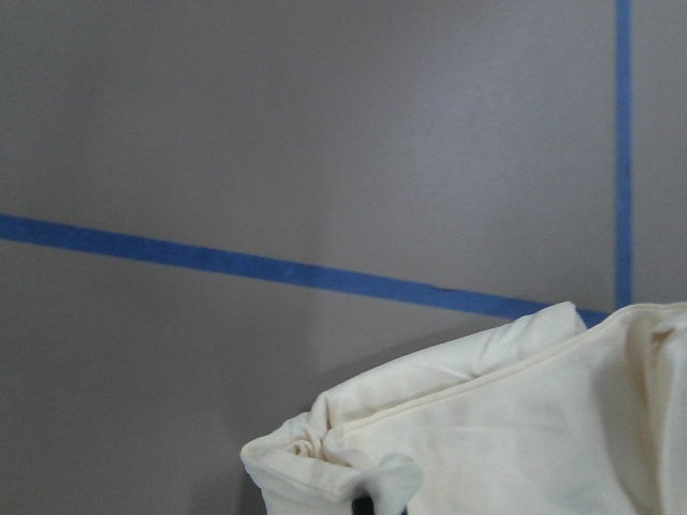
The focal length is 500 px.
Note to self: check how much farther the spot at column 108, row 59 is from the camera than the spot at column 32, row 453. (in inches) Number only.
1.7

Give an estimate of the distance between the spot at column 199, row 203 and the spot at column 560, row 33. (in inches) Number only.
9.6

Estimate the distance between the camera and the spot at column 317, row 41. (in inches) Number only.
10.5

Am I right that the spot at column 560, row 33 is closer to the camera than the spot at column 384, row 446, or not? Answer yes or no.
No

